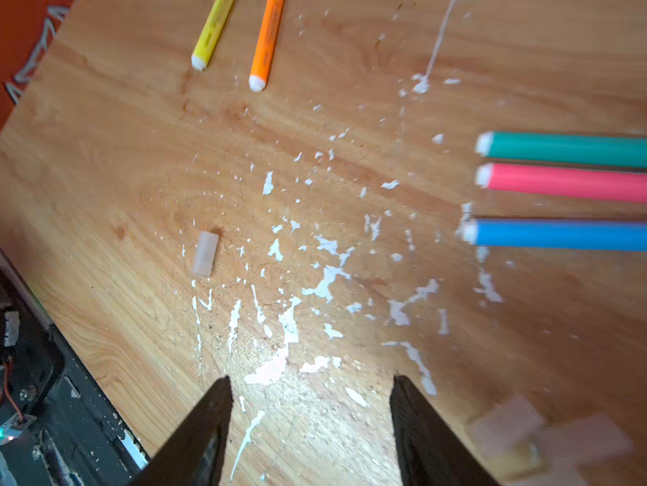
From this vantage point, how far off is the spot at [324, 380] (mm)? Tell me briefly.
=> Looks like 190 mm.
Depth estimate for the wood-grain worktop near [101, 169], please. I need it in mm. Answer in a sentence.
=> It's roughly 306 mm from the lens.
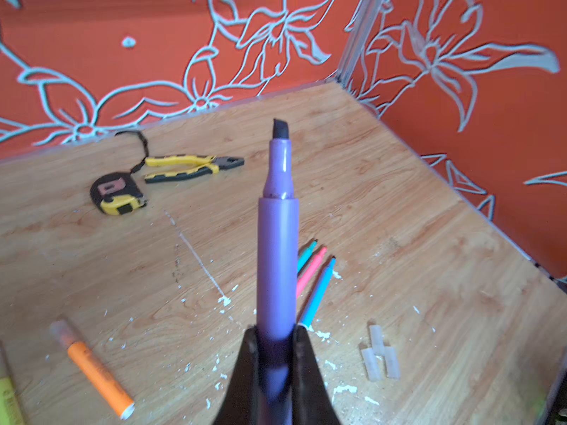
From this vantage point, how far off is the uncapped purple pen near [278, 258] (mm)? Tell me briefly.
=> Looks like 83 mm.
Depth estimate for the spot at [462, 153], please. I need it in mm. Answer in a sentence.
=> It's roughly 596 mm from the lens.
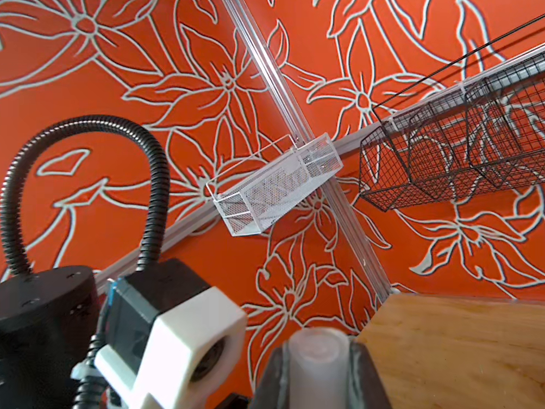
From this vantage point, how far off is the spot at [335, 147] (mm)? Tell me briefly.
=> Looks like 842 mm.
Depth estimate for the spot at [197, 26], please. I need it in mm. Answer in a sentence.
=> It's roughly 853 mm from the lens.
